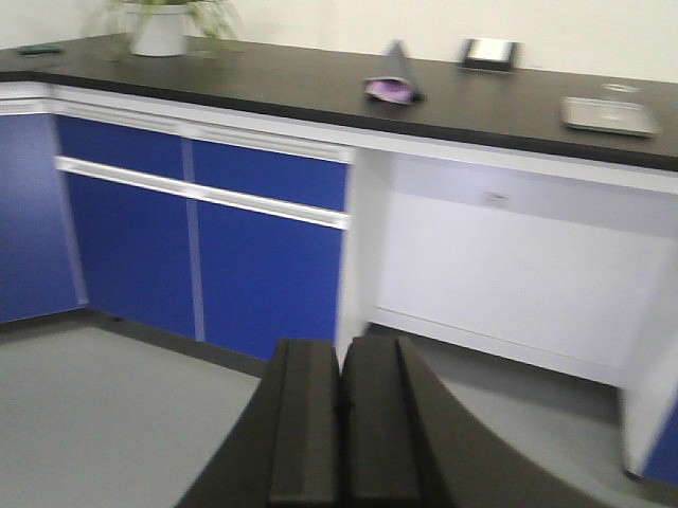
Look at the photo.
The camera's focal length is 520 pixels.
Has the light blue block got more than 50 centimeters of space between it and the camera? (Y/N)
I can't spot any light blue block.
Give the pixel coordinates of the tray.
(x=610, y=115)
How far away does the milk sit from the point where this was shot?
I can't find the milk in this picture.
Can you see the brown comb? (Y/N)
N
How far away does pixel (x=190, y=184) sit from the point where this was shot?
Roughly 124 centimeters from the viewpoint.
